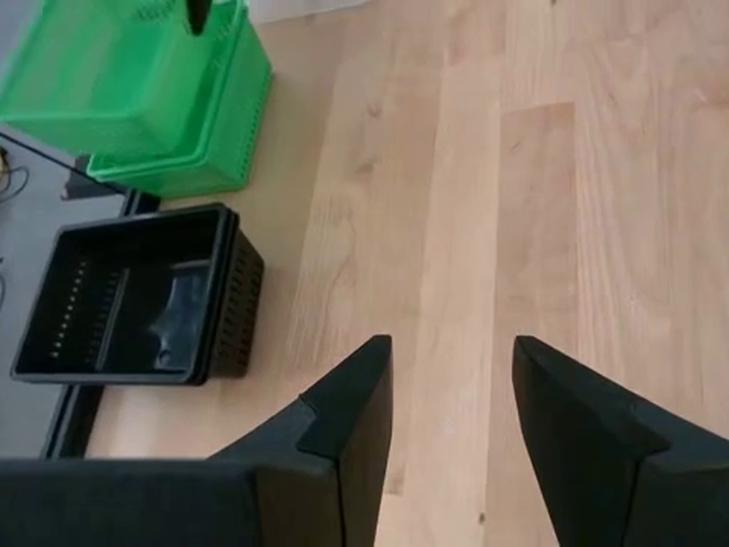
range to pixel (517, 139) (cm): 32
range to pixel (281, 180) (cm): 40
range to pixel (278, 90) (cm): 44
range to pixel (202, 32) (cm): 36
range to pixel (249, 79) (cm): 41
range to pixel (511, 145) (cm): 32
